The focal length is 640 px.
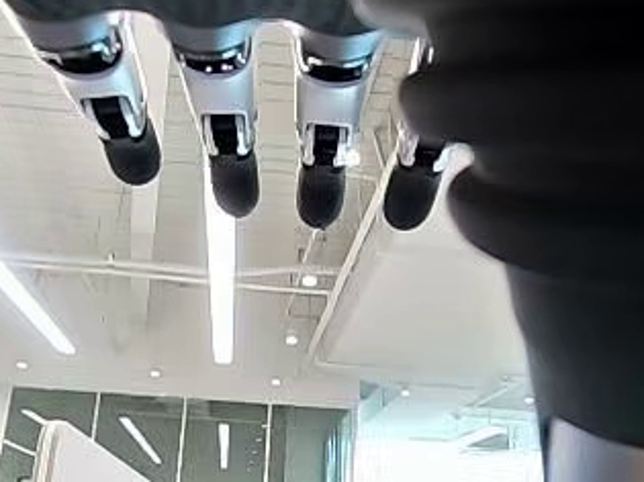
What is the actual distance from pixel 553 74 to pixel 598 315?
21 millimetres

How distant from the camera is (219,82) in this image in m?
0.159

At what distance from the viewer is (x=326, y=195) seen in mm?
214

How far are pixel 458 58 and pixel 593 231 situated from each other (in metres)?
0.020

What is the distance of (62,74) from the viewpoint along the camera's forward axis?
141 millimetres

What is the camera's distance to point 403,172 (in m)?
0.194

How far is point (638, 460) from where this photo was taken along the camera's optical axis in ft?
0.207

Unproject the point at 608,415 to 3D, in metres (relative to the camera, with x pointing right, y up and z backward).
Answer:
(0.028, -0.017, -0.063)

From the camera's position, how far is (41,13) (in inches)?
4.04

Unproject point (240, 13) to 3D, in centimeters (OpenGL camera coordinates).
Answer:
(-1.2, 3.1, -9.8)

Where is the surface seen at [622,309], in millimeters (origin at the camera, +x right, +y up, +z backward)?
(27, -6, -59)

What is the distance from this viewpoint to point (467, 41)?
0.211 ft

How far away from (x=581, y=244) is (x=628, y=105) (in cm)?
1.2

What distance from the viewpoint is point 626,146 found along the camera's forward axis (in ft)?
0.183

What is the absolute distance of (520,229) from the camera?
0.064 metres
